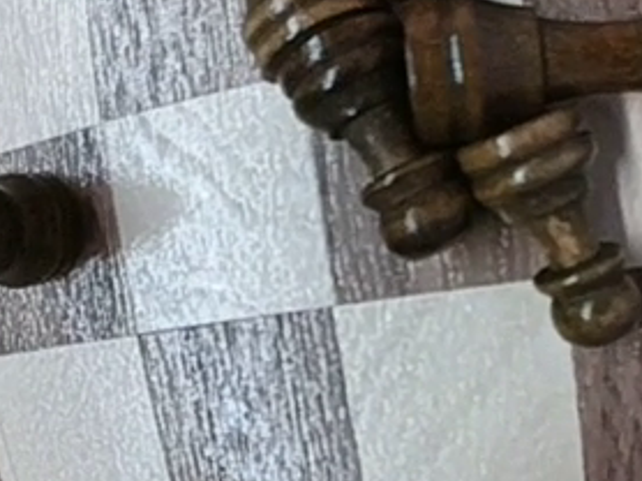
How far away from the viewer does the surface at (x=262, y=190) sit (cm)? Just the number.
10
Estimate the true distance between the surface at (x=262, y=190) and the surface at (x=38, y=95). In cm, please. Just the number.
4
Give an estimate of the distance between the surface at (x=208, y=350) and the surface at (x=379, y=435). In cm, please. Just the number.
3
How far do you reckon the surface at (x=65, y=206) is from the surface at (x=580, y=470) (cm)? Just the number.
8
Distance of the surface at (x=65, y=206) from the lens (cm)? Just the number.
11
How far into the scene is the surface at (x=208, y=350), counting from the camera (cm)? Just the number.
11
